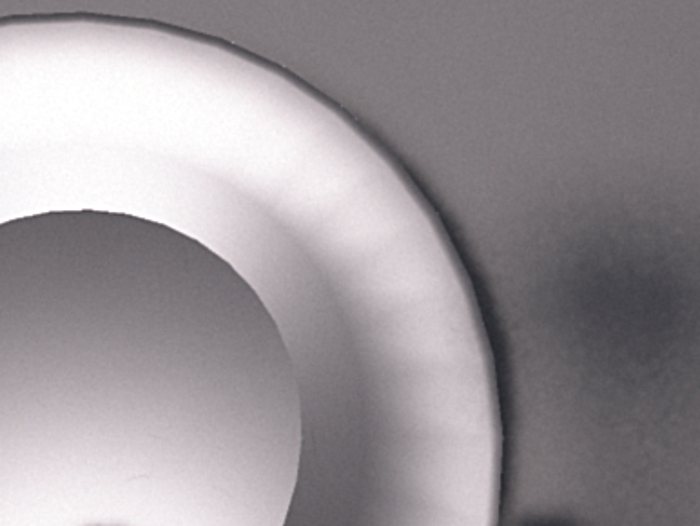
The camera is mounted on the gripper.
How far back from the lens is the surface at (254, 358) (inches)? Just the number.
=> 6.9
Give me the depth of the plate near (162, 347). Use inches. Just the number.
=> 6.9
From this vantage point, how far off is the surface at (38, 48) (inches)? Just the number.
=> 7.0
